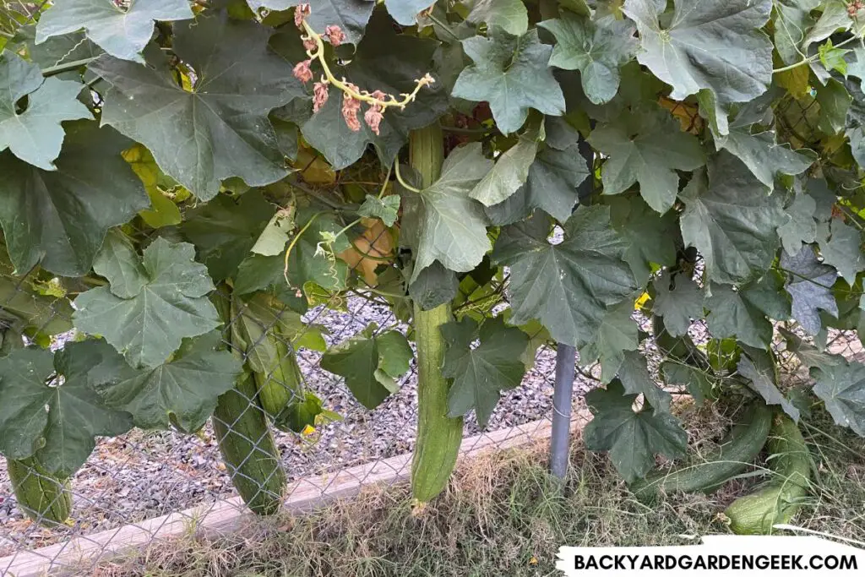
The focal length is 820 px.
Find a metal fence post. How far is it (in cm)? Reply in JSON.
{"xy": [568, 359], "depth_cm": 161.8}
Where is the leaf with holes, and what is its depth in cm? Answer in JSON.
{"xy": [207, 105], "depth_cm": 105.6}
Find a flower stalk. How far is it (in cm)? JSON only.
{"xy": [345, 84], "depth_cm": 100.4}
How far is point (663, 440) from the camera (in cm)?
162.8
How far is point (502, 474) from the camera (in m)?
1.778
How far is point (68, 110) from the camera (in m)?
0.966
